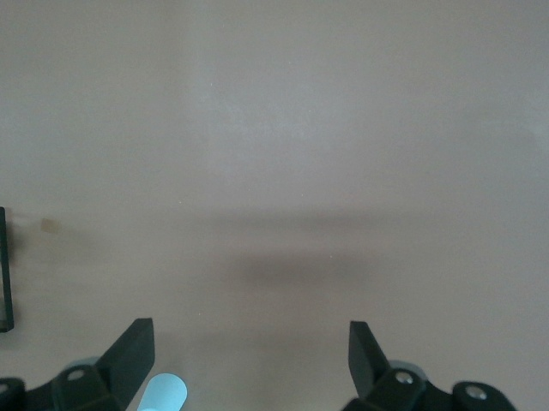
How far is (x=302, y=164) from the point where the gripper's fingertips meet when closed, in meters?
0.417

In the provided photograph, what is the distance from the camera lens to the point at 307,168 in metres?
0.558

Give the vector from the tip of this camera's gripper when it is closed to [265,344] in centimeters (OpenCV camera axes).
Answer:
(-1.0, 19.0, 43.6)

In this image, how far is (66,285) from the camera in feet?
1.932

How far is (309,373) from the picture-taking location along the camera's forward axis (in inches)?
23.86

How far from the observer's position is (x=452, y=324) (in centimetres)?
59.0

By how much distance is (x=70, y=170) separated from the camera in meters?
0.562

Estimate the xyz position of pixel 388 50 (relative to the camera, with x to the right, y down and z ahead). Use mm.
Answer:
(180, -253, 532)

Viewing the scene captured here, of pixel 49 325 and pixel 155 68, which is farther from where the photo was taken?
pixel 49 325

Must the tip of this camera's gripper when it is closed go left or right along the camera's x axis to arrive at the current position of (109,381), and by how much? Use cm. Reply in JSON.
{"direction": "left", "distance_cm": 4.7}

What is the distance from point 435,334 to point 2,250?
0.781 metres

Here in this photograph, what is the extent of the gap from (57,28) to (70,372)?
61.4 centimetres

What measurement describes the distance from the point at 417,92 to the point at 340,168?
175 millimetres

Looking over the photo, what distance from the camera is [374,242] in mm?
573

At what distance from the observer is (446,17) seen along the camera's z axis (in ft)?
1.720

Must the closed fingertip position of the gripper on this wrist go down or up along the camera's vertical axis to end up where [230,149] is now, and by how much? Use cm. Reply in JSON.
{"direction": "up", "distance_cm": 15.6}

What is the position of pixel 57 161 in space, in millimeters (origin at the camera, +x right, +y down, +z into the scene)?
(-374, -78, 560)

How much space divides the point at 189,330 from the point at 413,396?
565 mm

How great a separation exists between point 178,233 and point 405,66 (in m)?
0.469

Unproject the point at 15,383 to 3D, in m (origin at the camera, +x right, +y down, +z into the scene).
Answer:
(-0.108, 0.073, 0.137)

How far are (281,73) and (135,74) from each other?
0.785 ft

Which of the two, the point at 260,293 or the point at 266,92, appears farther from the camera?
the point at 260,293

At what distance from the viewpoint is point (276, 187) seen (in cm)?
56.2

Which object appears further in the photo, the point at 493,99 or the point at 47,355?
the point at 47,355

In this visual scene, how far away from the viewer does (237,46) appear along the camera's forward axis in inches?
21.01
